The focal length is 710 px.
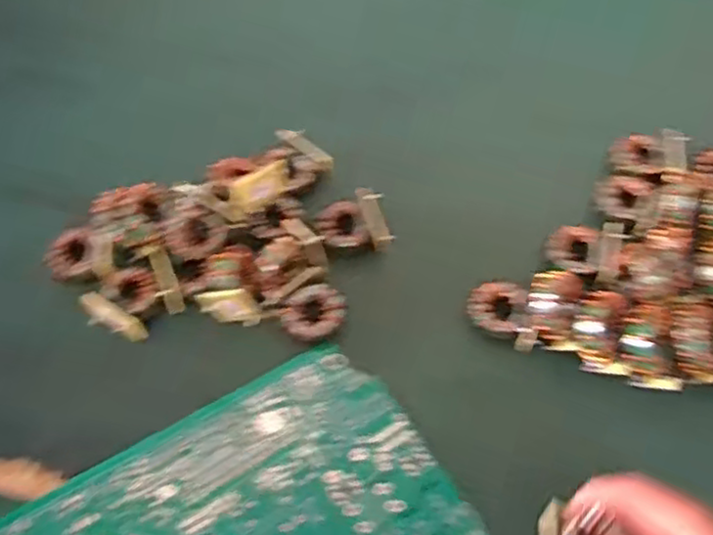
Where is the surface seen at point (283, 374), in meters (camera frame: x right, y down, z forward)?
(-0.040, 0.057, 0.387)

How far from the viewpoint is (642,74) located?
72.8 cm

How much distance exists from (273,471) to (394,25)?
51.6 centimetres

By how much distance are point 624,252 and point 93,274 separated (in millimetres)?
307

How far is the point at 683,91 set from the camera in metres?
0.72

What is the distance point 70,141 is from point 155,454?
320mm

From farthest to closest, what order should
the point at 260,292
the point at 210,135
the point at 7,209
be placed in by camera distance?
the point at 210,135
the point at 7,209
the point at 260,292

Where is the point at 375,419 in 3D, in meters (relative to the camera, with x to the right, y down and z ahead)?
(0.010, 0.080, 0.383)

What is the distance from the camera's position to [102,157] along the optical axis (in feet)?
1.94

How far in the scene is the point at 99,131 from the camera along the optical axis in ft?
1.93

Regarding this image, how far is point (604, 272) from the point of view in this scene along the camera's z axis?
1.326 ft

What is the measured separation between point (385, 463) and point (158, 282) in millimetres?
159

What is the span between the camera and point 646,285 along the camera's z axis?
38.3cm

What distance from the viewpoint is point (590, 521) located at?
306mm

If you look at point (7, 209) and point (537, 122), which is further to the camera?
point (537, 122)

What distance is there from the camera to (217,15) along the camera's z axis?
64.0cm

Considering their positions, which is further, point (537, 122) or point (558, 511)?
point (537, 122)

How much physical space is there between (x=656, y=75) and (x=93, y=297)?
603 millimetres

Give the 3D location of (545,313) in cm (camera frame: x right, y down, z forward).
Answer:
(10.3, 2.5, 38.8)

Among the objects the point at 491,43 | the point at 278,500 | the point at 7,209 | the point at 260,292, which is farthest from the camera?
the point at 491,43

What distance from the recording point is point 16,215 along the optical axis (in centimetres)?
52.4

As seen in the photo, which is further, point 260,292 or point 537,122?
point 537,122
